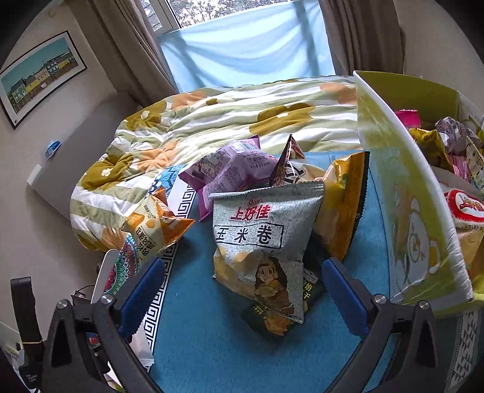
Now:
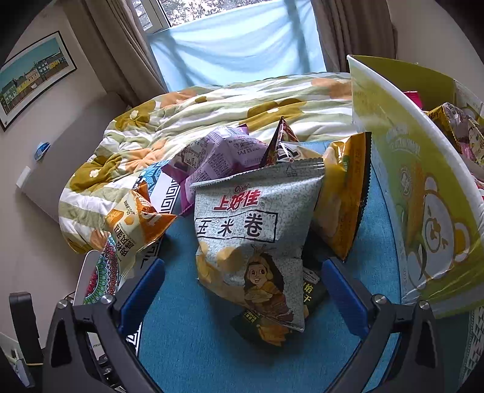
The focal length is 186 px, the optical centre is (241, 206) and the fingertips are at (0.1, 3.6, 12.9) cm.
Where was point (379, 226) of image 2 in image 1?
[374, 234]
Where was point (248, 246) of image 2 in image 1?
[259, 251]
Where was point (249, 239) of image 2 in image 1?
[260, 246]
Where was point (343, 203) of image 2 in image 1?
[340, 215]
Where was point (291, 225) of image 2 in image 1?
[294, 235]
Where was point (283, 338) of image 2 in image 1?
[285, 329]
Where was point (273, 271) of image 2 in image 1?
[278, 272]
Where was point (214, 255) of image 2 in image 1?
[232, 258]
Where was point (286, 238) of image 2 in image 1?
[290, 246]
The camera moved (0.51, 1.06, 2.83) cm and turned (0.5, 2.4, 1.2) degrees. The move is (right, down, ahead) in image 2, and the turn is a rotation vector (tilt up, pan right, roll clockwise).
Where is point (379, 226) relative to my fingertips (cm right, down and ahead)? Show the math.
In image 1: (374, 234)
Lens distortion: large, but it mostly cancels out here
With the camera's turn undone = (374, 234) rotated by (-0.5, -2.4, -1.2) degrees = (363, 232)
Disparity in x = 363 - 379 = -16 px
Pixels from centre = 363 - 241 = 122 px
Depth = (focal length · move right - pixels from centre · move ahead) / disparity = (186 · 0.51 - 122 · 2.83) / (-16) = (94.86 - 345.26) / (-16) = -250.4 / (-16) = 15.7 cm
Right of the camera ≈ 14.7 cm
Down from the camera ≈ 2.1 cm
From the fingertips = (right, down, depth) - fingertips = (14.7, 2.1, 15.7) - (0.1, 3.6, 12.9) = (14.6, -1.5, 2.8) cm
Would closing now pinch that exact spot? no
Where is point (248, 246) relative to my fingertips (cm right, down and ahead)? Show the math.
In image 1: (259, 251)
Lens distortion: small
With the camera's turn undone = (259, 251) rotated by (-0.5, -2.4, -1.2) degrees = (252, 252)
Disparity in y = 252 - 246 = 6 px, too small to triangulate
Depth by eye ≈ 11.2 cm
Right of the camera = (x - centre x) · depth / focal length = (248 - 241) · 11.2 / 186 = 0.4 cm
Down from the camera = (y - centre y) · depth / focal length = (246 - 206) · 11.2 / 186 = 2.4 cm
From the fingertips = (right, down, depth) - fingertips = (0.4, 2.4, 11.2) - (0.1, 3.6, 12.9) = (0.3, -1.2, -1.7) cm
Would closing now pinch that exact spot? maybe
